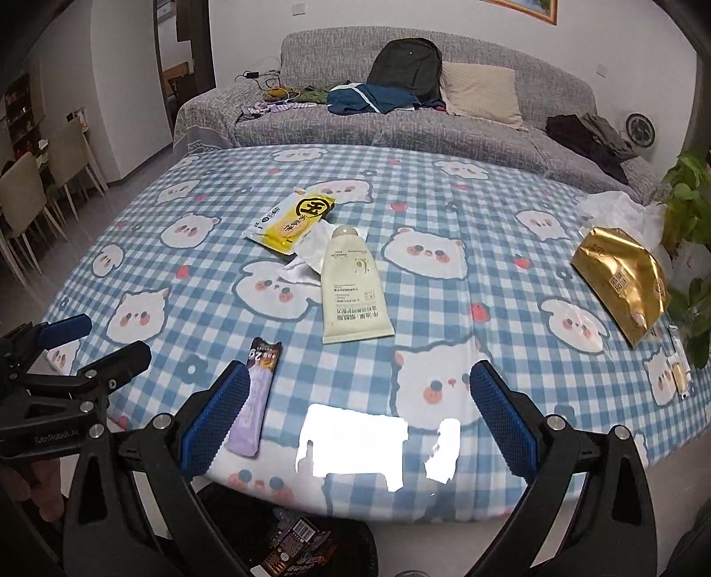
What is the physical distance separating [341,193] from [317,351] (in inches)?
10.18

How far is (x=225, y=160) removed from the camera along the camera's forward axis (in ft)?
1.678

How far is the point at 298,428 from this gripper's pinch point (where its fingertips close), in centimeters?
9.9

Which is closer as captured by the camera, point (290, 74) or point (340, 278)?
point (340, 278)

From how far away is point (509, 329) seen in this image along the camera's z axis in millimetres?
241

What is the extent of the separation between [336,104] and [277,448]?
1.198 m

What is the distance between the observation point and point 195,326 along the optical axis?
0.776ft

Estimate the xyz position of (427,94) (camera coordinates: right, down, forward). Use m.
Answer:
(0.309, -0.927, 1.041)

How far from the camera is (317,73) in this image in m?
1.145

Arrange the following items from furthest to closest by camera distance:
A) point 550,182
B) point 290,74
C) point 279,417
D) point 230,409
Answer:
point 290,74
point 550,182
point 279,417
point 230,409

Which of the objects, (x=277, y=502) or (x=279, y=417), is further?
(x=279, y=417)

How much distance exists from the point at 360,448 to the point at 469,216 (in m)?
0.330

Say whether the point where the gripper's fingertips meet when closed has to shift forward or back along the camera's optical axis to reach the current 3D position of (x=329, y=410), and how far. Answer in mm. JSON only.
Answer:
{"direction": "forward", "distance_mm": 64}

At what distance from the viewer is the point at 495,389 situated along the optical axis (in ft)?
0.283

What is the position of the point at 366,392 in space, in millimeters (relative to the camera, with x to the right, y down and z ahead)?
(3, 81, 203)

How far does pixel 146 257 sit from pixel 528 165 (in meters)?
1.170

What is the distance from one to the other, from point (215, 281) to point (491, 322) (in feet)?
0.970

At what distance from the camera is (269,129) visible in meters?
0.893

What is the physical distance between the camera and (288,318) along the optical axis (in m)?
0.247

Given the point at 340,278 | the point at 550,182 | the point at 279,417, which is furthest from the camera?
the point at 550,182

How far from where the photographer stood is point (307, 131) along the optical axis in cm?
88.9

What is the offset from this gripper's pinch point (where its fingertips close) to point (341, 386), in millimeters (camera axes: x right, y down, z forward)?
(-18, 41, 77)

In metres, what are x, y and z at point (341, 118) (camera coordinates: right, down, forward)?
(-0.080, -0.640, 0.885)

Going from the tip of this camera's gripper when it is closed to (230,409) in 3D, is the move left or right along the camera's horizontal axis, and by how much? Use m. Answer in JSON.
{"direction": "left", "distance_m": 0.051}

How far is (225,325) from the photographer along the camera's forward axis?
0.785ft

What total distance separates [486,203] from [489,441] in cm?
35.4

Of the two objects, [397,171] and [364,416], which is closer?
[364,416]
